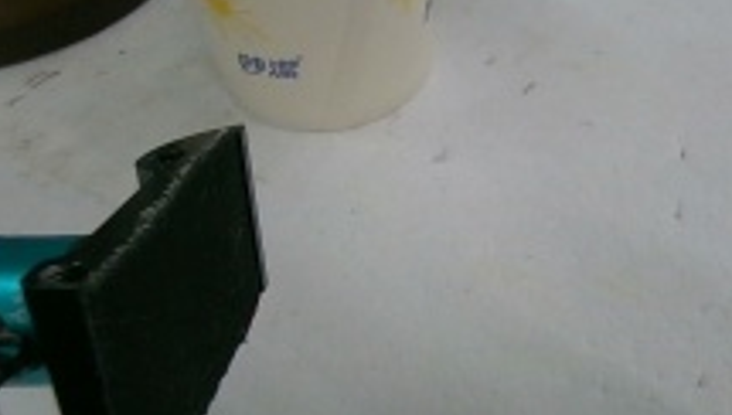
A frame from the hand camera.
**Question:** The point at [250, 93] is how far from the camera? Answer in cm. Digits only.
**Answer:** 17.8

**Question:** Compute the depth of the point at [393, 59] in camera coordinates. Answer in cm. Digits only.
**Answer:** 17.2

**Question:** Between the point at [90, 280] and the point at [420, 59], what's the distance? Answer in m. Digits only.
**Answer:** 0.125

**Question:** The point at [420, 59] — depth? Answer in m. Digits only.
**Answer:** 0.181

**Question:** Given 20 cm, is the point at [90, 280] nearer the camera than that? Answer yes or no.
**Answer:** Yes.

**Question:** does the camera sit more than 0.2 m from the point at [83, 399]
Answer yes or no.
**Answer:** No.

